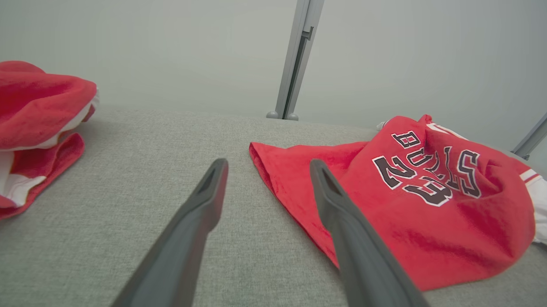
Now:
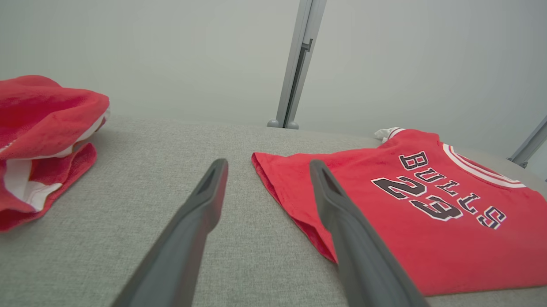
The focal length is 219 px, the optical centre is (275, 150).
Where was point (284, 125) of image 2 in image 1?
[283, 116]
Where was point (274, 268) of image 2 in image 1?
[273, 267]
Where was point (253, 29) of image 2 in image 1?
[251, 16]
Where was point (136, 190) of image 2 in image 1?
[126, 183]
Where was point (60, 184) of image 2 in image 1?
[44, 177]
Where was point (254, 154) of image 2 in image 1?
[252, 144]
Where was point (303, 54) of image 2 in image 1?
[304, 43]
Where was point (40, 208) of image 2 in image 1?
[21, 202]
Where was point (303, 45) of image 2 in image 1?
[303, 33]
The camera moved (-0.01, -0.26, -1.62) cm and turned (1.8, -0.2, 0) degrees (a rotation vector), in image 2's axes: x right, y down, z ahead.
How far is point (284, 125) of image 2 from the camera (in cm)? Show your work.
Match in image 1: (283, 116)
Lens distortion: small
Corrected for the turn = (283, 116) rotated by (-1.8, 0.2, 0) degrees = (284, 123)
Shift in y = 123 - 125 = -2 px, too small to triangulate
Depth: about 78.5 cm
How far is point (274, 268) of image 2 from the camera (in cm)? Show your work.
Match in image 1: (273, 267)
Lens distortion: small
Corrected for the turn = (273, 267) rotated by (-1.8, 0.2, 0) degrees = (274, 276)
Shift in y = 276 - 268 = 8 px, too small to triangulate
Depth: about 18.8 cm
